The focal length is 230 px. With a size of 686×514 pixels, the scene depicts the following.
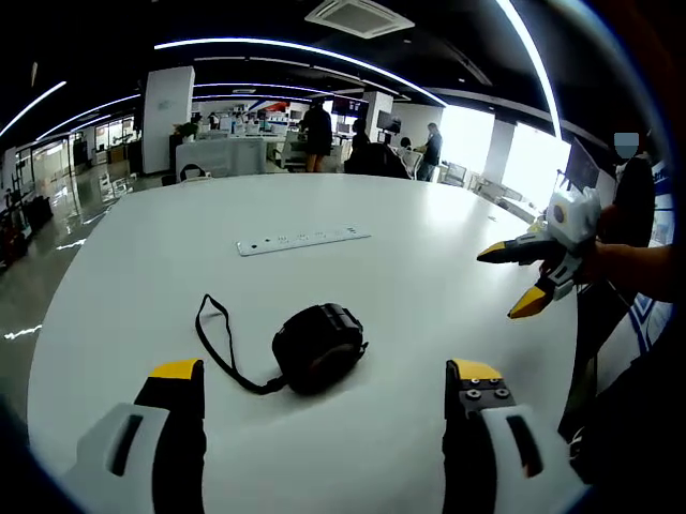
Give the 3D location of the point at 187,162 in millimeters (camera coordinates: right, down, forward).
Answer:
(-636, -419, 750)

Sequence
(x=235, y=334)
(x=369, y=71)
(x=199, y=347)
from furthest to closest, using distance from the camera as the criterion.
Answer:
1. (x=369, y=71)
2. (x=235, y=334)
3. (x=199, y=347)

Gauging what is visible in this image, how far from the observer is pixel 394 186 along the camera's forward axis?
1059mm

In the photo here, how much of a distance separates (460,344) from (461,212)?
83.9 centimetres

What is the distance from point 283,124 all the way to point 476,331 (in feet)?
20.840

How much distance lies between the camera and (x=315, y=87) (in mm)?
5239

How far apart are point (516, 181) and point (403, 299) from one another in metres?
5.585

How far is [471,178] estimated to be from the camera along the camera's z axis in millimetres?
4699

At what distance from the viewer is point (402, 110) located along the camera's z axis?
18.496 ft

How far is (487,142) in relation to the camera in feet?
13.256

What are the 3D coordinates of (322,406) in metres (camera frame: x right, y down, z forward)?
(-0.013, 0.145, 0.189)

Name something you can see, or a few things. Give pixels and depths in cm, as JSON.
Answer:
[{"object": "black tape measure", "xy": [317, 349], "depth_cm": 17.1}, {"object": "white table", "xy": [429, 246], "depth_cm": 53.0}]

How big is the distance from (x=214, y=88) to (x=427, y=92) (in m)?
5.588

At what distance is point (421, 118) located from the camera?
5248mm

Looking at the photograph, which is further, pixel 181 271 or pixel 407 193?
pixel 407 193

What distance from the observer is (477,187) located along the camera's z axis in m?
4.616

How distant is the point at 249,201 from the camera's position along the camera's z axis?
59.5 cm

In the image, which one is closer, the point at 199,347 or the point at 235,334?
the point at 199,347
